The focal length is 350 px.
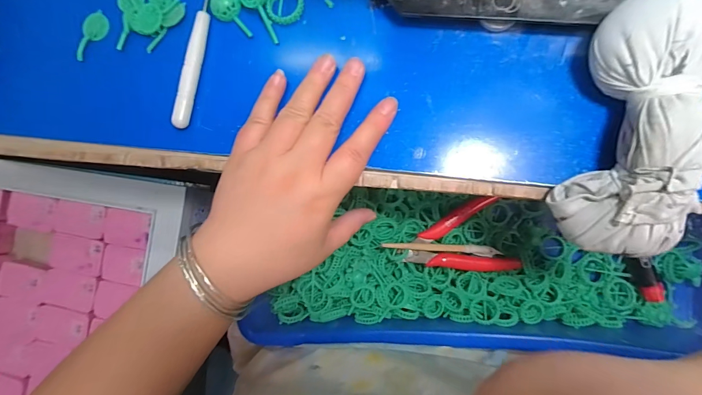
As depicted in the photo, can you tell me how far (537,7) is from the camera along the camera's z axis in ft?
0.659

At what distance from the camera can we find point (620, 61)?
178 millimetres

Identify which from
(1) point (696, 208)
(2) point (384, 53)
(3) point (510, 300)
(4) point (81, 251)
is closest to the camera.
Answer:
(1) point (696, 208)

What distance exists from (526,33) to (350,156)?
0.136 m

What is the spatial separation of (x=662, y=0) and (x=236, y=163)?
24.1 cm

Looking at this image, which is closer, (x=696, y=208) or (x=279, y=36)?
(x=696, y=208)

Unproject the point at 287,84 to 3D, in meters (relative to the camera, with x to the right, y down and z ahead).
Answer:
(-0.043, -0.077, 0.234)

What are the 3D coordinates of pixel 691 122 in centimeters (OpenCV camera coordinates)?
(16.0, -3.5, 16.2)

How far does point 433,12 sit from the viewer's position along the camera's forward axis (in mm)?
212

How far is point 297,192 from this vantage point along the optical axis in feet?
0.690

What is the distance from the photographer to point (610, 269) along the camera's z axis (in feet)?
1.031

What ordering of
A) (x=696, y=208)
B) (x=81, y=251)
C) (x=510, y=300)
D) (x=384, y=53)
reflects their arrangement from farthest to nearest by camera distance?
1. (x=81, y=251)
2. (x=510, y=300)
3. (x=384, y=53)
4. (x=696, y=208)

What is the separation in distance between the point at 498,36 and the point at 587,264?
0.757 feet

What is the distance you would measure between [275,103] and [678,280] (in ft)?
1.220

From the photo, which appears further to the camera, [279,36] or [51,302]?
[51,302]

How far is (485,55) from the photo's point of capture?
21.9 cm

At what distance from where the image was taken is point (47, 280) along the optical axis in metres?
0.446

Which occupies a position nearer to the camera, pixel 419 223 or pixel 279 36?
pixel 279 36

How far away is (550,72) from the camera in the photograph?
8.41 inches

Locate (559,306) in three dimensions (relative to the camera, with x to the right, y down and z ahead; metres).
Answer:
(0.194, 0.102, 0.322)

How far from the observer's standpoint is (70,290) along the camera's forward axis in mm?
441

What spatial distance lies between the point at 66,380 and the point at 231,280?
0.443 feet

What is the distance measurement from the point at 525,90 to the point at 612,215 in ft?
0.287
